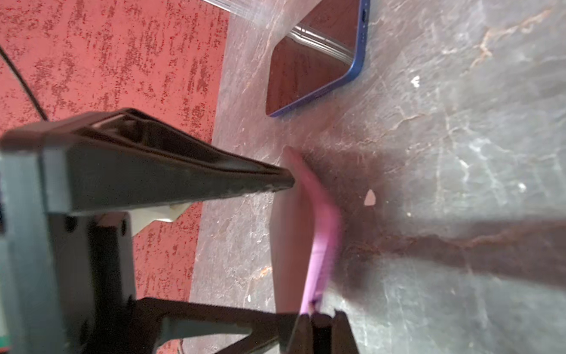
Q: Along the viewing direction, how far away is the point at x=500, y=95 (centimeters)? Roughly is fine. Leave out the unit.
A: 9
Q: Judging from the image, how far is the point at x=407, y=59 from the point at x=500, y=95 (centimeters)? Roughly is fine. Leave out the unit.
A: 6
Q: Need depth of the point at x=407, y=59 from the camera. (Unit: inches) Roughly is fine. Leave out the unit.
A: 6
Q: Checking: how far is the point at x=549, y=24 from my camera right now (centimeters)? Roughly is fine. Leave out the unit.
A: 8
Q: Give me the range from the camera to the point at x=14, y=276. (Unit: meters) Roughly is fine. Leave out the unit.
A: 0.09
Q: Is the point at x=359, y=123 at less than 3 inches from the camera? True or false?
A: False.
